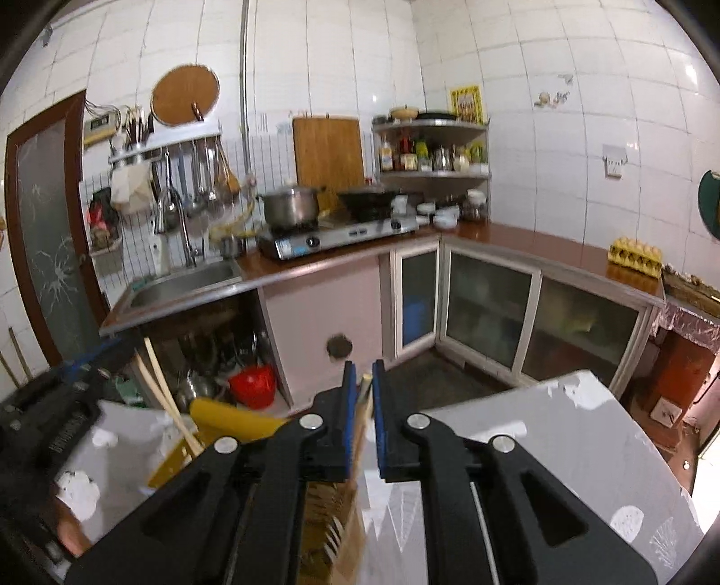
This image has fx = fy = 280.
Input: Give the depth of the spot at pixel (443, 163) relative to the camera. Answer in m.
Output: Looks like 1.491m.
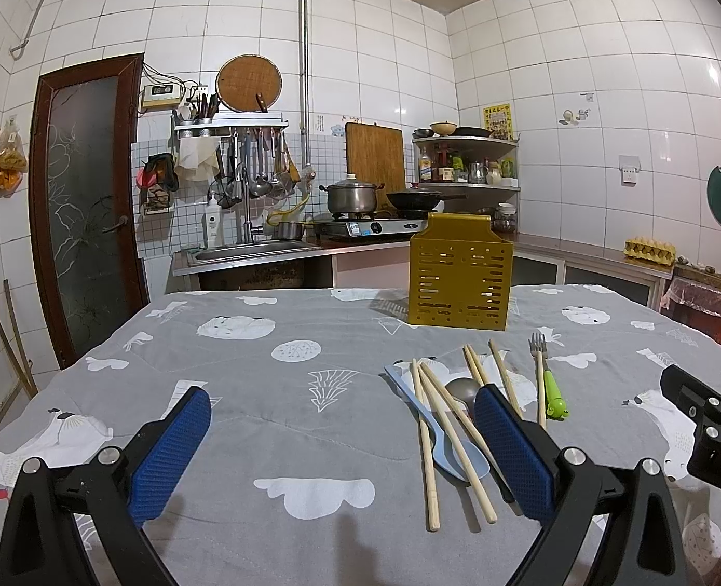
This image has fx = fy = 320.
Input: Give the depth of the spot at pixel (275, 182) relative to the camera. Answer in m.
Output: Looks like 1.548m.
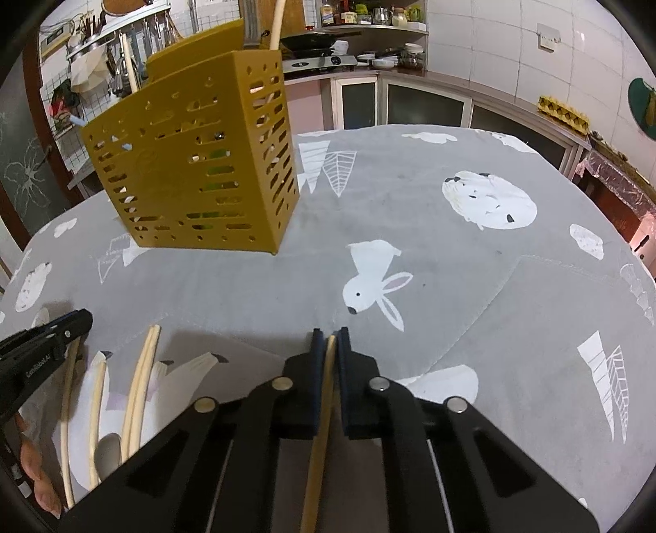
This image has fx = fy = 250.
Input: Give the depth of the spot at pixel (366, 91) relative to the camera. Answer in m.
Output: Looks like 1.097m.
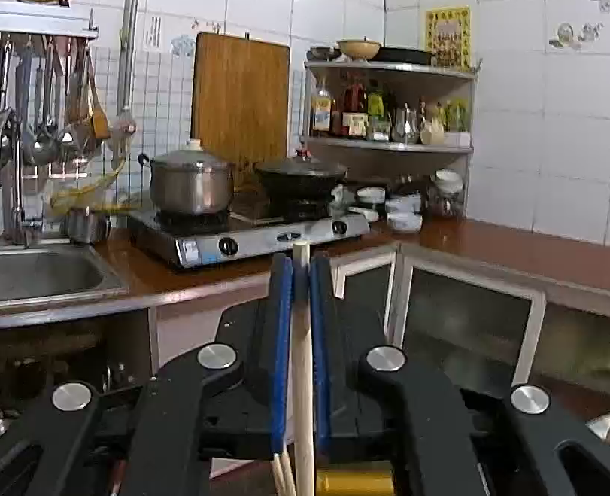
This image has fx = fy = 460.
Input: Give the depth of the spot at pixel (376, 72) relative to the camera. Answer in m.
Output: Looks like 1.844m.
